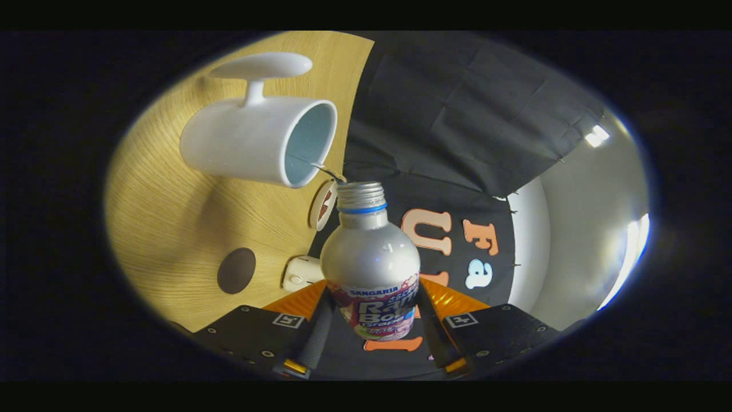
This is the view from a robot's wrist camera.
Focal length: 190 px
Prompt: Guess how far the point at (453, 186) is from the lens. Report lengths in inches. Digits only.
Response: 40.3

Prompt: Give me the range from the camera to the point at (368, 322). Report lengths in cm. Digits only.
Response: 10.8

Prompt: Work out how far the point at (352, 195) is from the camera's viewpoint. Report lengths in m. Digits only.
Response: 0.095

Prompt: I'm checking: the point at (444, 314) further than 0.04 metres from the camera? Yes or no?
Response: Yes.

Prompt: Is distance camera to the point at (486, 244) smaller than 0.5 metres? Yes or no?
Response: No.

